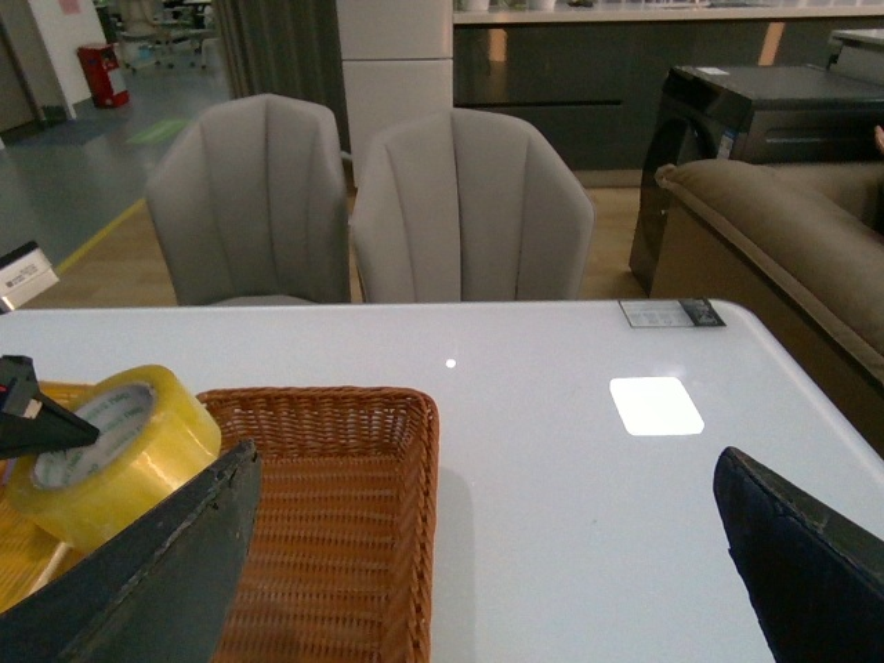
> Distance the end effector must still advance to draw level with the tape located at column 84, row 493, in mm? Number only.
145
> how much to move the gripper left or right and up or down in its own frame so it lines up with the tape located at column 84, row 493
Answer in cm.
left: 20.9, then down: 15.9
